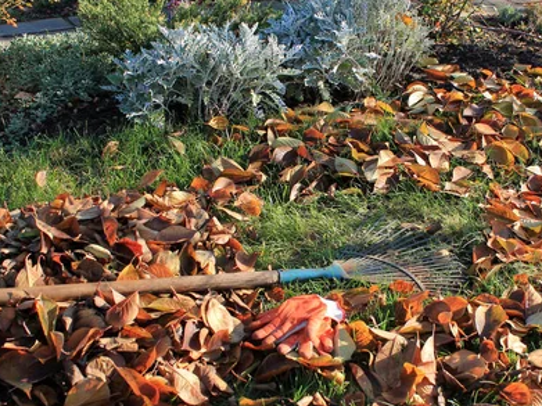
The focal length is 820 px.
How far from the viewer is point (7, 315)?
2.53 m

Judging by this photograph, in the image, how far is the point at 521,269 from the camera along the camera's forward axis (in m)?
2.84

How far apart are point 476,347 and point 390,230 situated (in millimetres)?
721

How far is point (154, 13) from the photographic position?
4.32 meters

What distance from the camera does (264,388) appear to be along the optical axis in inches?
96.1

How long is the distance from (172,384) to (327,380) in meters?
0.46

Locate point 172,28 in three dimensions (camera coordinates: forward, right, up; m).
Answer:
(4.34, -0.51, 0.91)

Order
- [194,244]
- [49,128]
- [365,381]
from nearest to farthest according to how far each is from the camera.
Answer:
[365,381]
[194,244]
[49,128]

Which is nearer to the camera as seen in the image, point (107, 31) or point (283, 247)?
point (283, 247)

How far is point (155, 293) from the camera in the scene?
8.79ft

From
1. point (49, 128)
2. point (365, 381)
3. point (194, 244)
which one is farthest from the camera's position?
point (49, 128)

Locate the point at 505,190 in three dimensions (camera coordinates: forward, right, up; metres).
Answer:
(3.31, 0.97, 0.05)

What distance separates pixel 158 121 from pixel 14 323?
1464mm

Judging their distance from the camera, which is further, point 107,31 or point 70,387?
point 107,31

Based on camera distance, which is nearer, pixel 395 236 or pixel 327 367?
pixel 327 367

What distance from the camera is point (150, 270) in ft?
9.14

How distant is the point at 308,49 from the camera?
4.12 metres

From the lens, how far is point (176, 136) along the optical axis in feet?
12.3

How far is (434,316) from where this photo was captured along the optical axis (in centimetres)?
257

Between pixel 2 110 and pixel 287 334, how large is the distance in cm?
228

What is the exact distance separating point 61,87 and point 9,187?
0.88 meters

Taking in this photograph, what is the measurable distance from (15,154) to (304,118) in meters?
1.30

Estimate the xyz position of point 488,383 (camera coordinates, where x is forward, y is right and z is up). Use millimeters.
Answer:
(2324, 632, -524)
